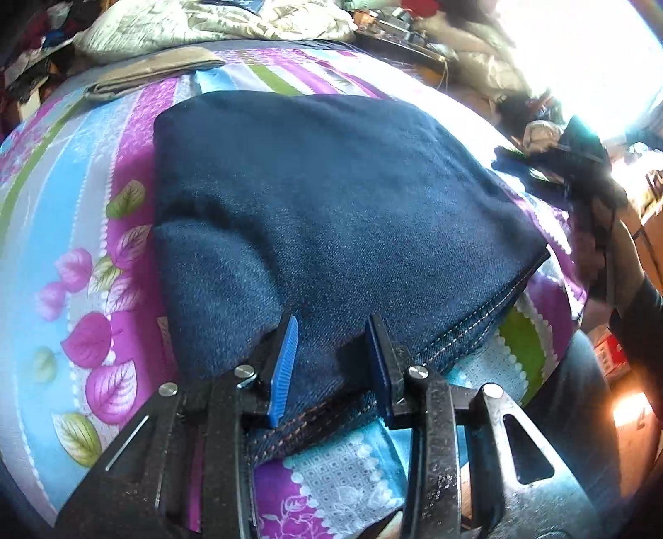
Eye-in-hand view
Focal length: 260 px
sensor-to-point column 187, row 221 distance ... 5.4 inches
jeans visible ... yes
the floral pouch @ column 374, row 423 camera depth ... floral pouch not visible
